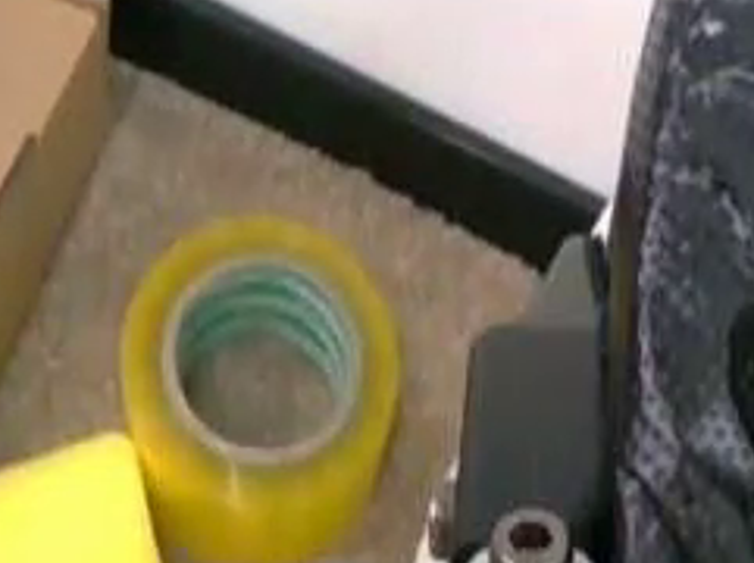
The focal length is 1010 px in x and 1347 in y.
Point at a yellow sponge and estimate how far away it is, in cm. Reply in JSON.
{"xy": [61, 545], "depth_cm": 39.9}
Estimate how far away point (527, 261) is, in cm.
55.6
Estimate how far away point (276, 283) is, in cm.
47.6
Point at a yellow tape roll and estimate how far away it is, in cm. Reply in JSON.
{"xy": [242, 508], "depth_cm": 42.5}
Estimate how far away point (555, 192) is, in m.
0.533
